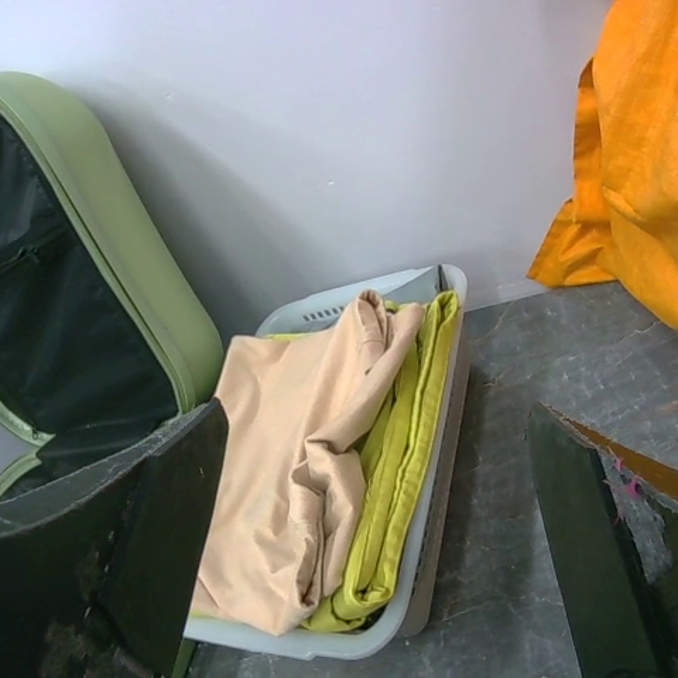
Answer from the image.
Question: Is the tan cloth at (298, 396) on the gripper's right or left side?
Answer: left

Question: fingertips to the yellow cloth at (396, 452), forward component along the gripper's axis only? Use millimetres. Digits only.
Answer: 114

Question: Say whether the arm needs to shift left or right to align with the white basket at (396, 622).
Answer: right

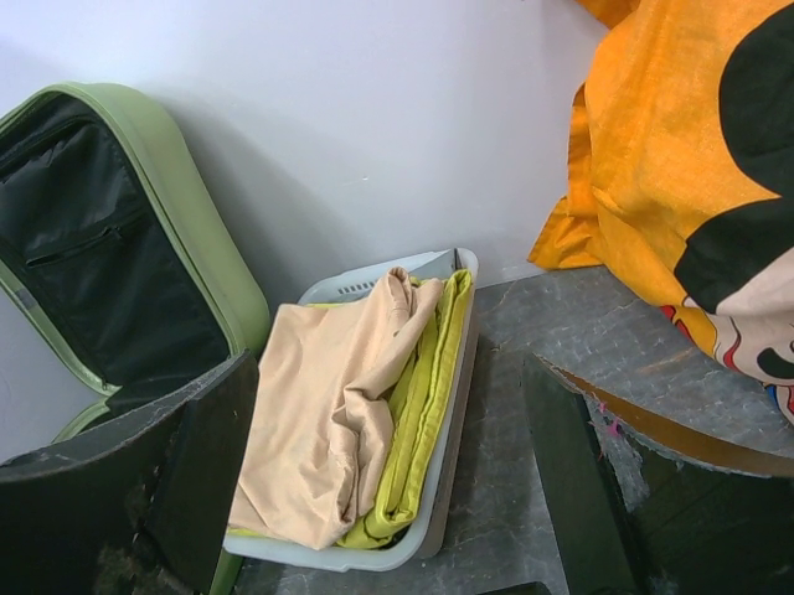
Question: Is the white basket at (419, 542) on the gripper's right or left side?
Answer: right

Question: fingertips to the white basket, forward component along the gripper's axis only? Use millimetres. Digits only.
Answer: 12

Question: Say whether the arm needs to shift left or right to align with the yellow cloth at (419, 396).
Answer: right

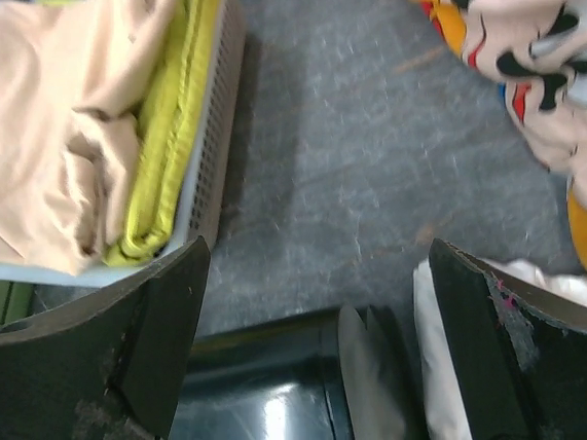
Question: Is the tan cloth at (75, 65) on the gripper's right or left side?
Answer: left

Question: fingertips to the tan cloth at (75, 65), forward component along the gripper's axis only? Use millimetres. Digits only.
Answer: 252

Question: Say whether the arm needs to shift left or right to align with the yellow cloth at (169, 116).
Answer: left

